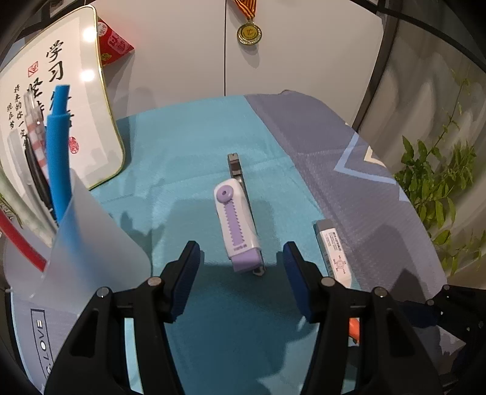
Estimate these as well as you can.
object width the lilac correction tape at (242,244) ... 2.4 centimetres
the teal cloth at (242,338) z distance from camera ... 10.3 centimetres
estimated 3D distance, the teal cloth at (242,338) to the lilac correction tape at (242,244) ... 6.9 centimetres
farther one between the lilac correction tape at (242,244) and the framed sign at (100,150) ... the framed sign
